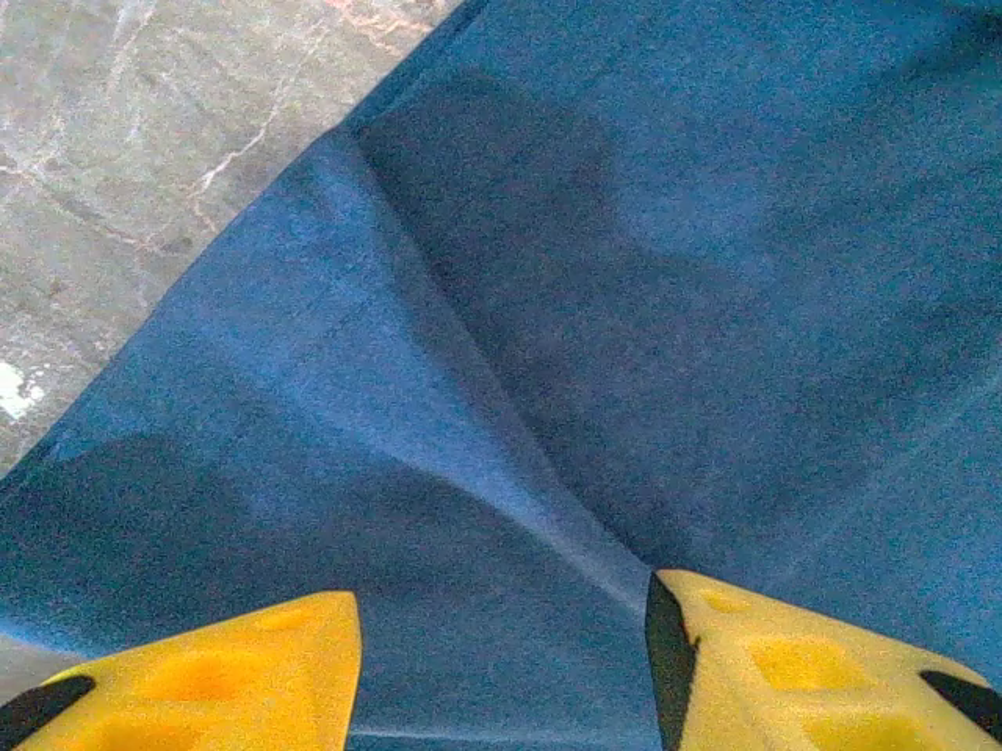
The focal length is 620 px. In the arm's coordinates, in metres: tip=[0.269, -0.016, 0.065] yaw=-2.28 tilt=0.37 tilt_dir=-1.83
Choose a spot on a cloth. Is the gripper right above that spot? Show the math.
Cloth: pixel (470, 362)
Spot straight below the gripper: (431, 472)
Gap right in the image ≈ 0.010 m
Gap up in the image ≈ 0.023 m
Image right, in the arm's axes = (cos(yaw), sin(yaw)) = (cos(-2.28), sin(-2.28)) = (-0.651, -0.759)
Image up, in the arm's axes = (-sin(yaw), cos(yaw)) = (0.759, -0.651)
Move = gap right × image right + gap up × image up = 0.010 × (-0.651, -0.759) + 0.023 × (0.759, -0.651) = (0.011, -0.023) m
New position = tip + move = (0.269, -0.016) + (0.011, -0.023) = (0.280, -0.039) m
Distance to move = √(0.011² + (-0.023)²) = 0.025 m
Lined up (within 0.02 m)? 0.025 ≥ 0.02, so no
